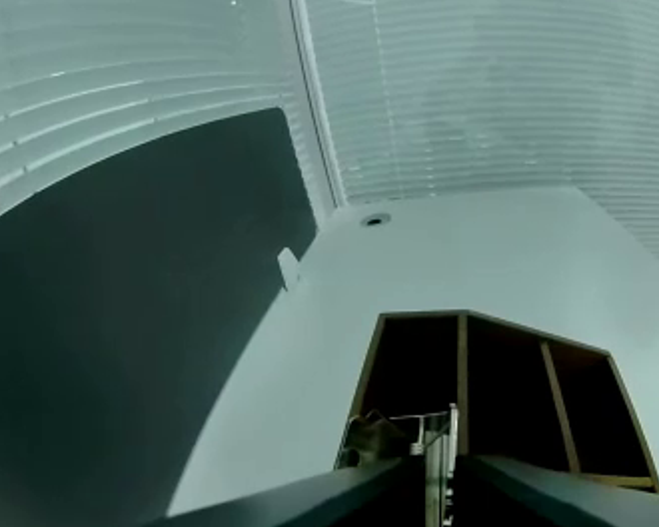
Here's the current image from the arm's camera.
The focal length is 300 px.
What's the distance to pixel x=512, y=286 from the camera position? Report lengths in cm. -> 32.1 centimetres.
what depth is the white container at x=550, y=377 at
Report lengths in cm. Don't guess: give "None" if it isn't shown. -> None
Could you tell me how far apart pixel x=214, y=218 and the container at x=596, y=408 really are? Report lengths in cm. Don't guess: give "None" if it isn't shown. -> Looks like 39.1 centimetres.
